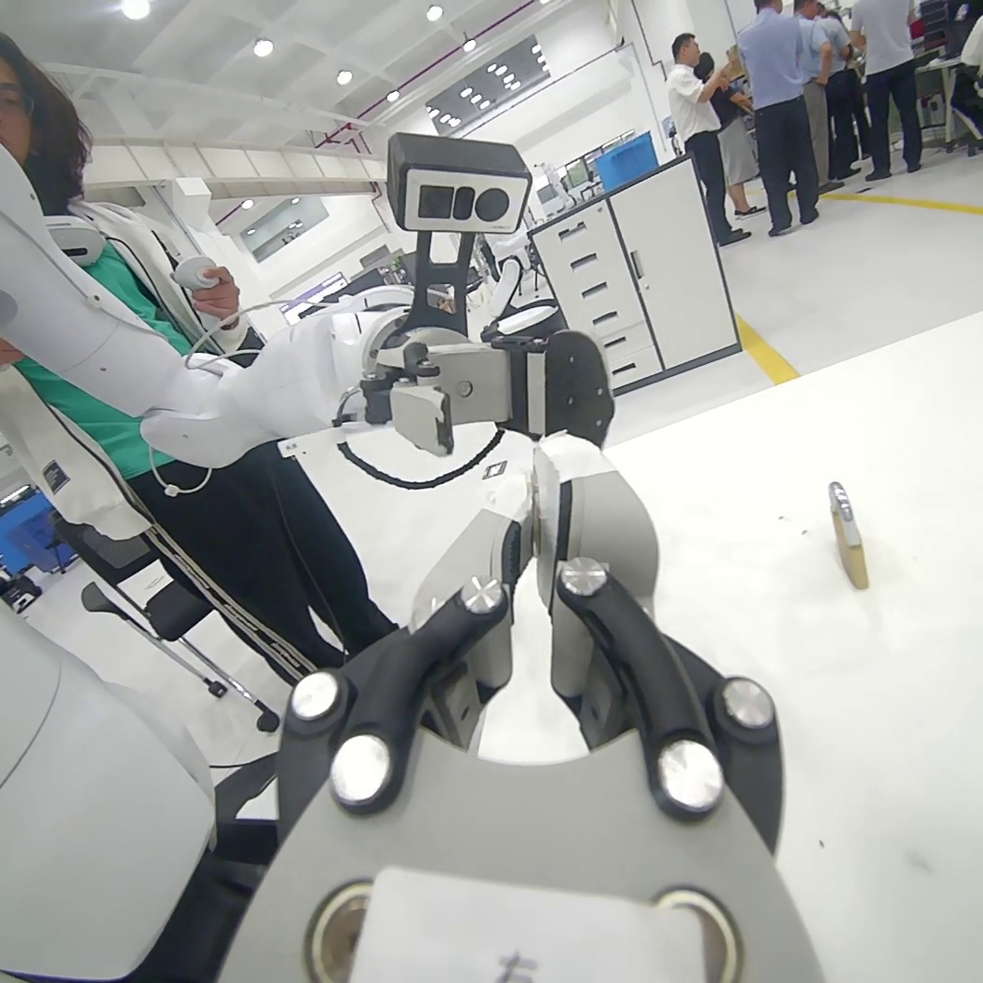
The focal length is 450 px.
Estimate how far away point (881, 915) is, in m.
0.149
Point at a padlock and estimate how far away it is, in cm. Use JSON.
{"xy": [850, 538], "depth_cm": 26.1}
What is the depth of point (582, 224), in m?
1.912
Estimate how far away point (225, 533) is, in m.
0.871
